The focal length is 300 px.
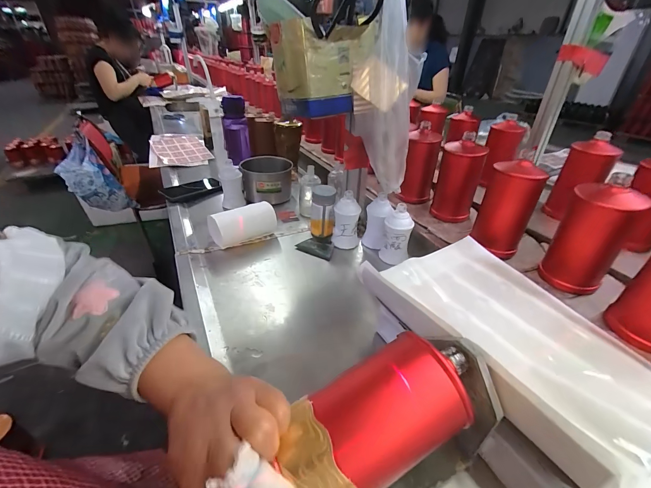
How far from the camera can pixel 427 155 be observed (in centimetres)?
73.1

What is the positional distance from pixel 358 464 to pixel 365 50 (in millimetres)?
546

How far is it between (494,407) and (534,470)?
0.073 metres

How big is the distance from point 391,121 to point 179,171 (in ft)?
2.583

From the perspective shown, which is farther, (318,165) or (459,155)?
(318,165)

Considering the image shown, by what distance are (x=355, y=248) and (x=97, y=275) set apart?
1.502 feet

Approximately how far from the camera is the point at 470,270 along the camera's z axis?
494mm

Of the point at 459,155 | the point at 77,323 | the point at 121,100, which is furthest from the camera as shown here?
the point at 121,100

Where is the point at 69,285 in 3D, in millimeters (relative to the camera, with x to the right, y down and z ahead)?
(-237, 38, 280)

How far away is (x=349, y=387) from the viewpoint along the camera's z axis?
249 millimetres

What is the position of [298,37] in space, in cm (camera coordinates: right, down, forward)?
(-4.2, -31.7, 46.0)

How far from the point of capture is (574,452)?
0.776ft

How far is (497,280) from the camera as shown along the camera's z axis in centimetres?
47.5

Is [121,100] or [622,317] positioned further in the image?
[121,100]

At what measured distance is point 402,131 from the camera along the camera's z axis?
50.7cm

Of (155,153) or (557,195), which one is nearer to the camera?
(557,195)

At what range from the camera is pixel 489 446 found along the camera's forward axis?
311mm

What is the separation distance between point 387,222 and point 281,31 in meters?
0.362

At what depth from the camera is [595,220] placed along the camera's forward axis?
45.6cm

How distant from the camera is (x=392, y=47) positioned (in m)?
0.483

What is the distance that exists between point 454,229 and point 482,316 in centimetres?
31.6

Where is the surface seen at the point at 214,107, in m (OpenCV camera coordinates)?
(-0.614, -0.761, 1.671)

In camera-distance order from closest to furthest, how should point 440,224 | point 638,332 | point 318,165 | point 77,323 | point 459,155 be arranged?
point 77,323 < point 638,332 < point 459,155 < point 440,224 < point 318,165
